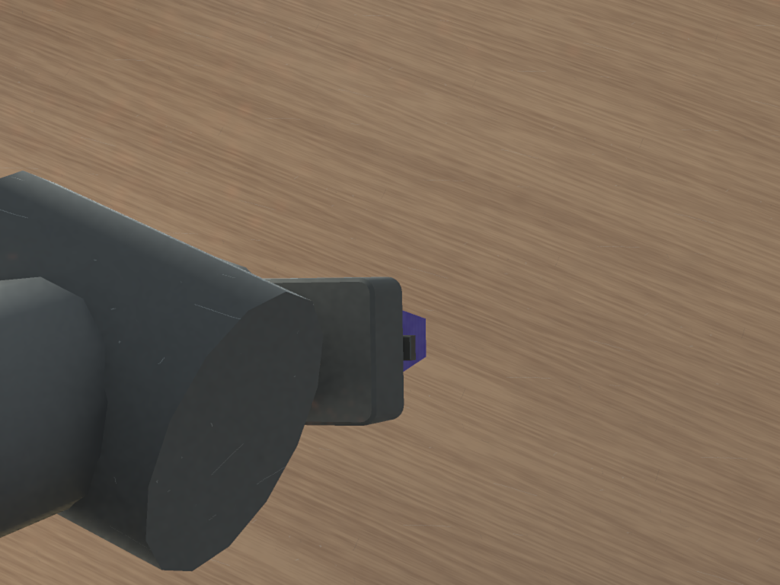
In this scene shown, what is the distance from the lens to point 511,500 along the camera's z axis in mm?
2142

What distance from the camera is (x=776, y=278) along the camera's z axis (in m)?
2.361

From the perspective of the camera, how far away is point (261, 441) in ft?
2.260

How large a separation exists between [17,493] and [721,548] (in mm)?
1571

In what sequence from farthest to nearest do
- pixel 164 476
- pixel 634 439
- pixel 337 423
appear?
pixel 634 439
pixel 337 423
pixel 164 476

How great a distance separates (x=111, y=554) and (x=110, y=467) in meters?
1.494

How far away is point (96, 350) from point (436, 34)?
2072 millimetres

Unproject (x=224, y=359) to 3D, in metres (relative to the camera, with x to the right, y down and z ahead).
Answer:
(-0.052, 0.021, 0.639)

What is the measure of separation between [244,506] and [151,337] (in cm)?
9.0

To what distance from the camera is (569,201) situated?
2451 mm

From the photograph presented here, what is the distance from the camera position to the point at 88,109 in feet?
8.444

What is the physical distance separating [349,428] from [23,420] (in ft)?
5.295

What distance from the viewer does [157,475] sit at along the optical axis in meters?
0.630

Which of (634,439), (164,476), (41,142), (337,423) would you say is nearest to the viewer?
(164,476)

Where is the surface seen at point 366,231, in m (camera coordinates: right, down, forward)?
(-0.027, -0.073, 2.420)

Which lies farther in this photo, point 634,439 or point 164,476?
point 634,439

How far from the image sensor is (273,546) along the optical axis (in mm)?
2104

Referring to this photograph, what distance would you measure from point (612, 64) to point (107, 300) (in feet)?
6.684

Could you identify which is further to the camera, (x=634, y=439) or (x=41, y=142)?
(x=41, y=142)

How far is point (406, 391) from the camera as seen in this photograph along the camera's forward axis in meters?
2.246

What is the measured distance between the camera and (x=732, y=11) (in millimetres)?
2698

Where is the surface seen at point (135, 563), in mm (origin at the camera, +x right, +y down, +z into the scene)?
(-260, 277, 2091)
